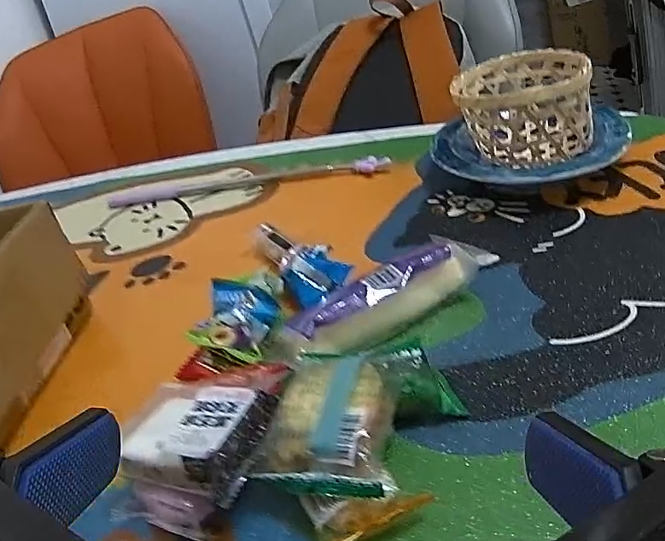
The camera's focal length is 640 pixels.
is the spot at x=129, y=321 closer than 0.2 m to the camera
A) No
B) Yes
A) No
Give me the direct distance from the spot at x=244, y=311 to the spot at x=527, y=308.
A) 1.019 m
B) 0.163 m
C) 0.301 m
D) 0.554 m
B) 0.163 m
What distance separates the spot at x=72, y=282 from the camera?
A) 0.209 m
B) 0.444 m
B) 0.444 m
